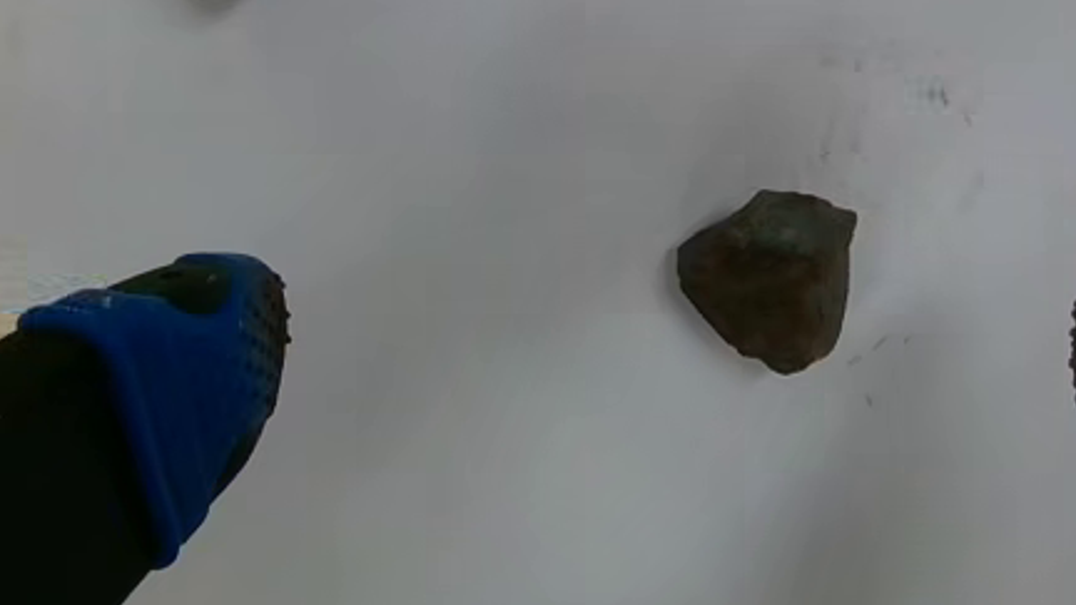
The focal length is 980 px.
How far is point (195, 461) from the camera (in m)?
0.094
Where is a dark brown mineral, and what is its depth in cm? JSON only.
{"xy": [765, 272], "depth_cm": 13.2}
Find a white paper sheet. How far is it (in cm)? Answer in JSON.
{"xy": [561, 586], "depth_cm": 17.0}
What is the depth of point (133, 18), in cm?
13.7
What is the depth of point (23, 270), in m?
0.149
